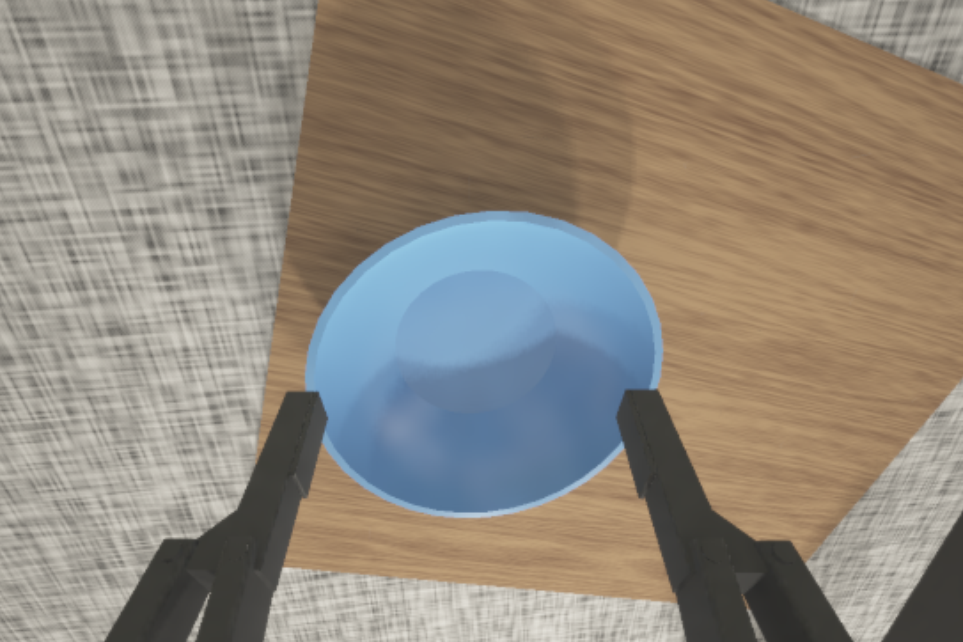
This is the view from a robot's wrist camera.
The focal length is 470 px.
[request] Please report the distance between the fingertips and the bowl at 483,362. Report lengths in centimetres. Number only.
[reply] 6.1
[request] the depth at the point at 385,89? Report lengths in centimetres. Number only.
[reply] 15.7
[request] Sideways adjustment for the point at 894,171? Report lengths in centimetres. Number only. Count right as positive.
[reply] +17.0
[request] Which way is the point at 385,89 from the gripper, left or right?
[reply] left
